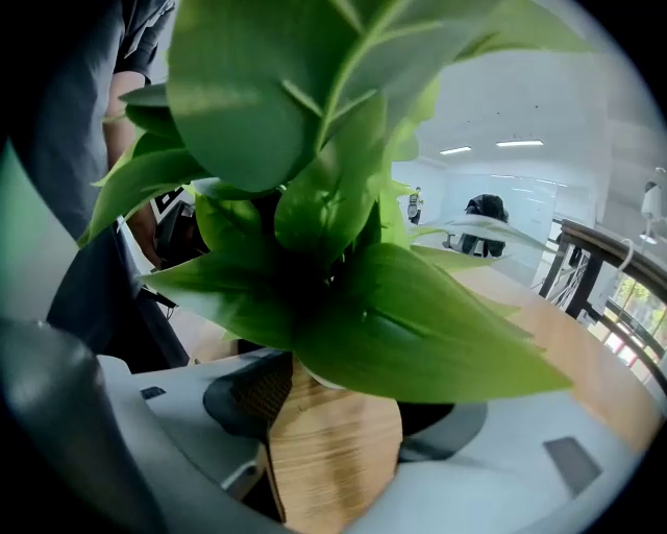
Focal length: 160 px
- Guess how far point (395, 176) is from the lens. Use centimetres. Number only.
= 472.2
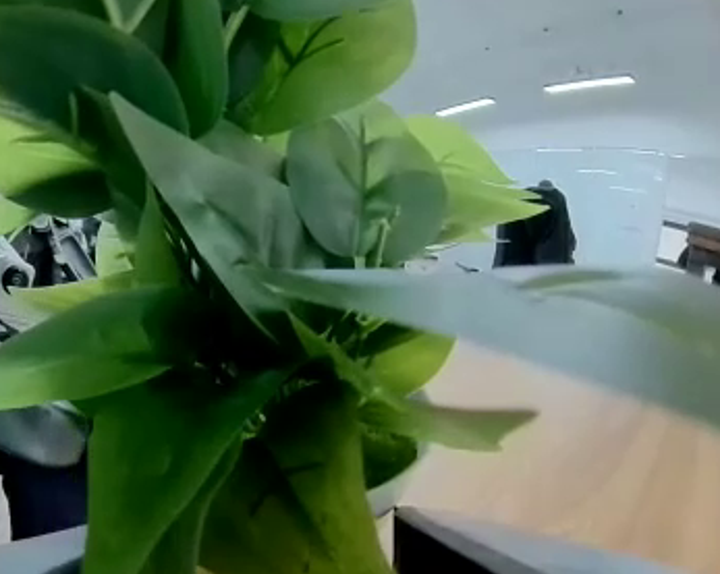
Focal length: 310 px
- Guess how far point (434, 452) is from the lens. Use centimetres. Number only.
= 23.6
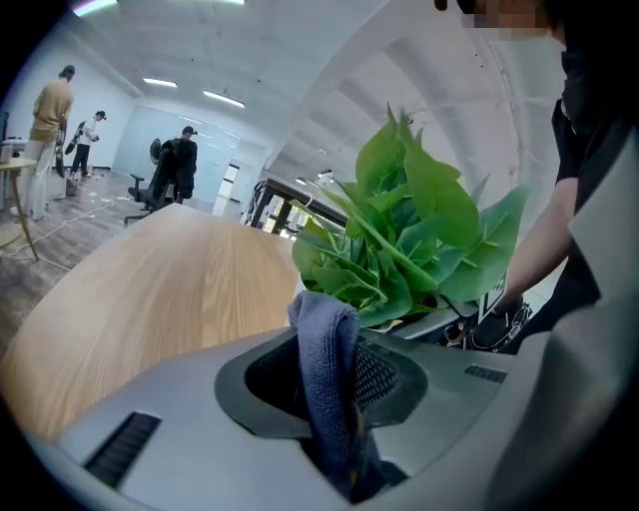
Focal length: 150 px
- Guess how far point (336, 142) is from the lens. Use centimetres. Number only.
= 403.5
